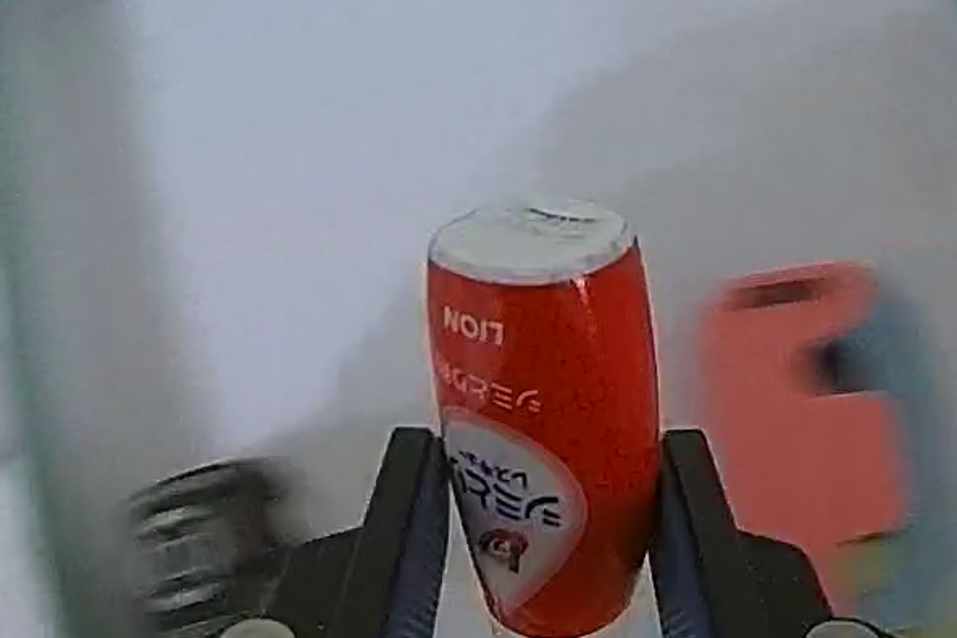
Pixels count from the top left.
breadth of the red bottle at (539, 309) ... 0.9 inches
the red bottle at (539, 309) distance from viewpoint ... 3.9 inches
